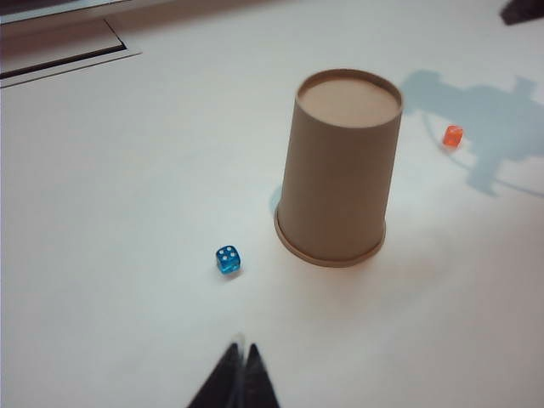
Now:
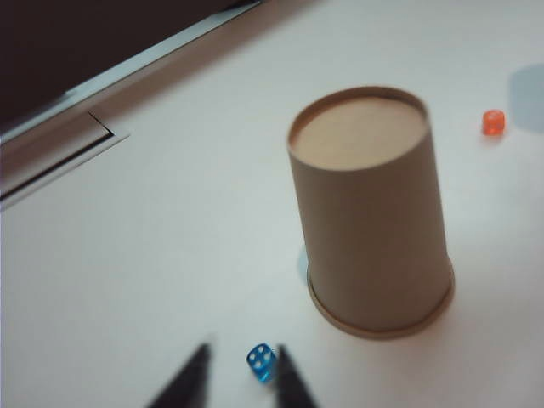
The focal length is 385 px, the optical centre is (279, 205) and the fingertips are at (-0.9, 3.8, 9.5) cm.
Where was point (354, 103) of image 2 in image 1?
[353, 81]
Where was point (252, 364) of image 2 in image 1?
[220, 257]
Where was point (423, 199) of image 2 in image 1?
[381, 164]
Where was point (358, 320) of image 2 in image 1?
[307, 246]
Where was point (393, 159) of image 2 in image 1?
[370, 126]
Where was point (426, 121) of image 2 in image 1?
[399, 109]
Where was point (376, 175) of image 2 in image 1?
[354, 135]
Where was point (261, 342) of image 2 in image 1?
[230, 244]
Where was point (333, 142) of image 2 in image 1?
[330, 104]
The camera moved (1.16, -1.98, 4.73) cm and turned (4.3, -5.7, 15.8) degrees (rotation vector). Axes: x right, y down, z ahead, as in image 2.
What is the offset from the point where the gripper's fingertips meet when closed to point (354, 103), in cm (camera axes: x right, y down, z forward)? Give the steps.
Match in image 1: (353, 81)
Lens distortion: small
Corrected for the turn = (353, 81) rotated by (-4.3, 5.7, -15.8) degrees = (358, 89)
Disparity in y = 89 − 103 = -14 px
Pixels from centre = 89 − 205 = -116 px
Depth = (focal length × move down − pixels from centre × move ahead) ÷ disparity = (385 × (-1.98) − (-116) × 4.73) ÷ (-14) = (-762.3 − (-548.68)) ÷ (-14) = -213.62 ÷ (-14) = 15.3 cm
Right of the camera = (x − centre x) × depth ÷ focal length = (354 − 279) × 15.3 ÷ 385 = 3.0 cm
Down from the camera = (y − centre y) × depth ÷ focal length = (103 − 205) × 15.3 ÷ 385 = -4.1 cm
Offset = (right, down, depth) − fingertips = (3.0, -4.1, 15.3) − (-0.9, 3.8, 9.5) = (3.9, -7.9, 5.8) cm
Between the fingers? no
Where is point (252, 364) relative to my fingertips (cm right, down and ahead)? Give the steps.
Match in image 1: (220, 257)
Lens distortion: small
Corrected for the turn = (220, 257) rotated by (-4.3, 5.7, -15.8) degrees = (278, 295)
Disparity in y = 295 − 364 = -69 px
Pixels from centre = 295 − 205 = 90 px
Depth = (focal length × move down − pixels from centre × move ahead) ÷ disparity = (385 × (-1.98) − 90 × 4.73) ÷ (-69) = (-762.3 − 425.7) ÷ (-69) = -1188 ÷ (-69) = 17.2 cm
Right of the camera = (x − centre x) × depth ÷ focal length = (252 − 279) × 17.2 ÷ 385 = -1.2 cm
Down from the camera = (y − centre y) × depth ÷ focal length = (364 − 205) × 17.2 ÷ 385 = 7.1 cm
Offset = (right, down, depth) − fingertips = (-1.2, 7.1, 17.2) − (-0.9, 3.8, 9.5) = (-0.3, 3.3, 7.7) cm
Between the fingers? no
